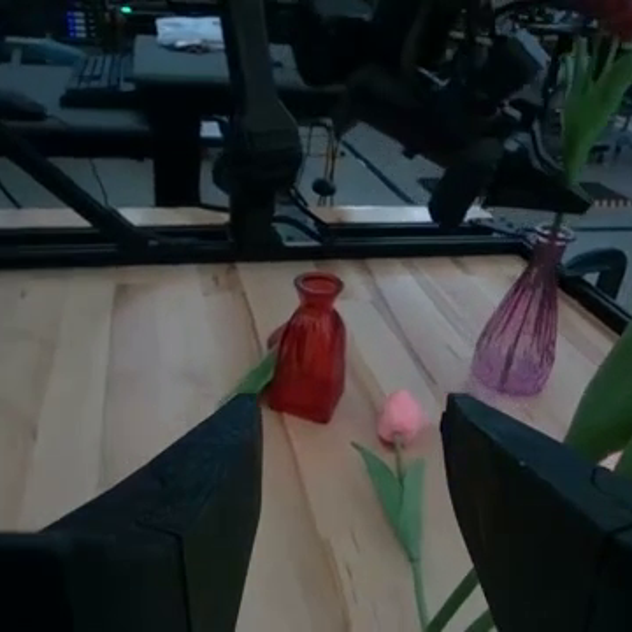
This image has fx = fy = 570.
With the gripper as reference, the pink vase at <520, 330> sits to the right.
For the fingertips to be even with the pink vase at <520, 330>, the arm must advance 0.358 meters.
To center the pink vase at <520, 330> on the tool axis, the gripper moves 0.174 meters to the right and 0.125 meters down.
